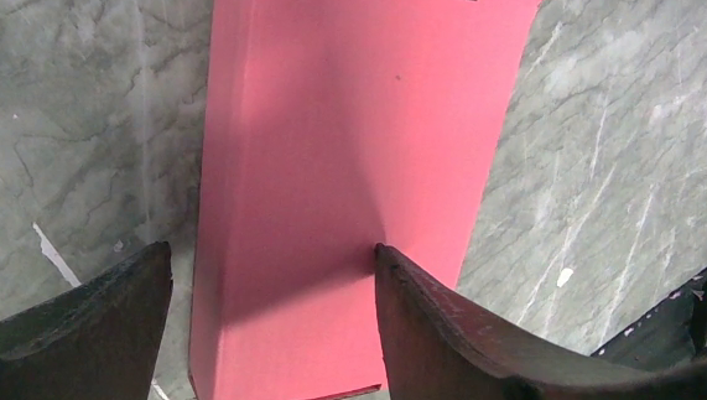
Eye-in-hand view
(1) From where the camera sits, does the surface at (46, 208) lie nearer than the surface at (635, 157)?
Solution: yes
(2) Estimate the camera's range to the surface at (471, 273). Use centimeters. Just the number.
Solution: 22.4
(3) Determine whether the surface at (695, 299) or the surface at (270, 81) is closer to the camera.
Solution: surface at (270, 81)
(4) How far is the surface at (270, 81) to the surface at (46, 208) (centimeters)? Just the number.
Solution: 6.6
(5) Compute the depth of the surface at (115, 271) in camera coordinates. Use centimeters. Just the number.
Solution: 11.3
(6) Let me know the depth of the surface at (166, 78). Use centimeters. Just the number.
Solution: 12.9
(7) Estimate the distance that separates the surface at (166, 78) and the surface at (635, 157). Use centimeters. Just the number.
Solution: 21.0
